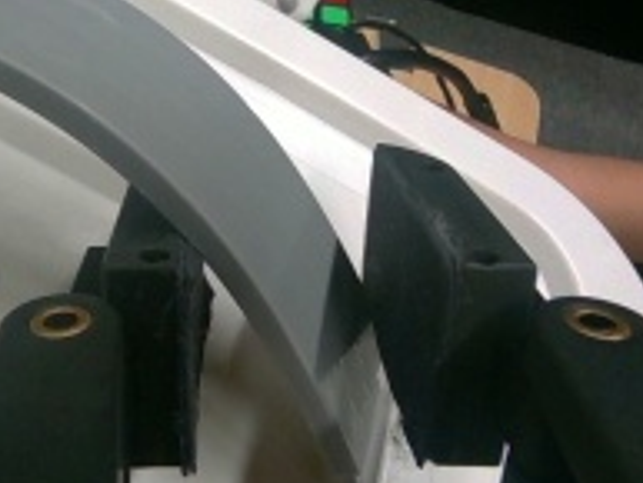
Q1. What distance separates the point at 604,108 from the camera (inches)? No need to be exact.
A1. about 59 in

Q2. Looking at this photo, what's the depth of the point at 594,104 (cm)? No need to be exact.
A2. about 150 cm

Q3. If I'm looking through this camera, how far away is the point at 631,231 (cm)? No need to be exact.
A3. about 35 cm

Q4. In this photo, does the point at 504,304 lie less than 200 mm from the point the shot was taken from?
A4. yes

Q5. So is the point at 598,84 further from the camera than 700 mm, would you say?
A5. yes

